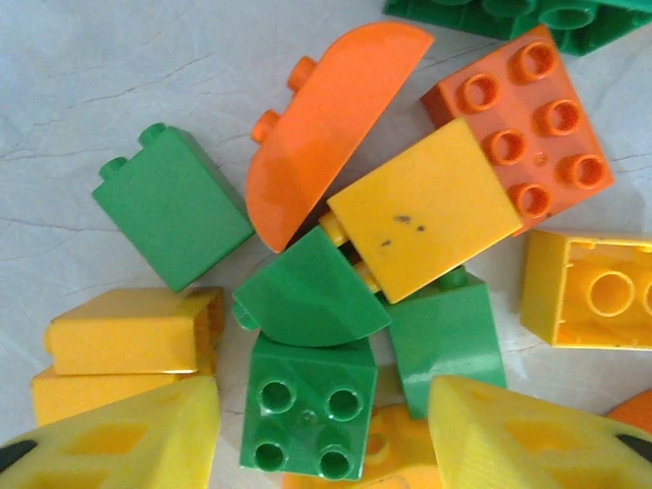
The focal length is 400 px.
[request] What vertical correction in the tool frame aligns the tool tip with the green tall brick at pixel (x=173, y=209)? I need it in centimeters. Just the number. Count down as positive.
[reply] -3.2
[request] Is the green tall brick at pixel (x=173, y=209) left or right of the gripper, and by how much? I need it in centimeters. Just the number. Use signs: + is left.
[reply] 4.2
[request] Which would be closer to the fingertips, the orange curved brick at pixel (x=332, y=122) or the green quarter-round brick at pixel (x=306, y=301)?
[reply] green quarter-round brick
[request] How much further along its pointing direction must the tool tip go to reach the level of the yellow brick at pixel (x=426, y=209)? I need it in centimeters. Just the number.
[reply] 2.4
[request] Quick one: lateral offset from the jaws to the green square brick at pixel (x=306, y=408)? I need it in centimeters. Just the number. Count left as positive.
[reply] 0.4
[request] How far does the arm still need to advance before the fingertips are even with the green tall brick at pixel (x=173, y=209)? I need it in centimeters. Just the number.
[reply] 3.9
